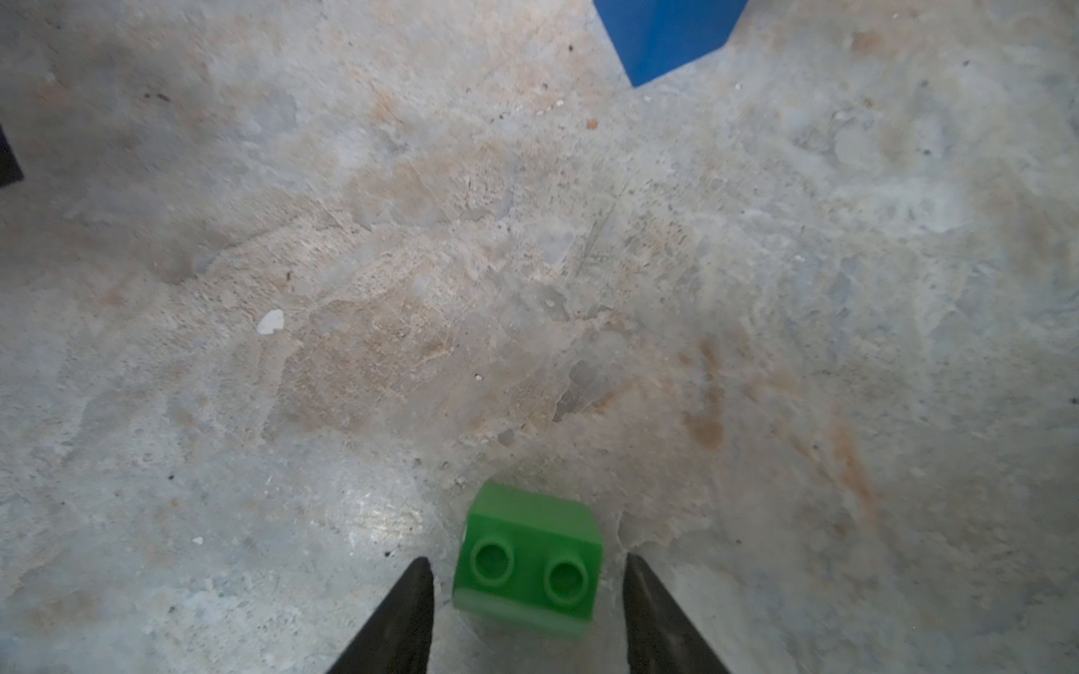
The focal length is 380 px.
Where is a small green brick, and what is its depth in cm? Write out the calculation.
Position in the image: (526, 579)
Endpoints: (462, 543), (599, 576)
Apparent size = √((599 − 462)² + (576 − 543)²) = 141 px
True size ≈ 3.2 cm
Distance = focal length × true size ÷ apparent size = 380 × 3.2 ÷ 141 = 8.6 cm
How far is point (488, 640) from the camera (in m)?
0.11
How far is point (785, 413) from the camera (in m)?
0.11
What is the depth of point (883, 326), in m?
0.11
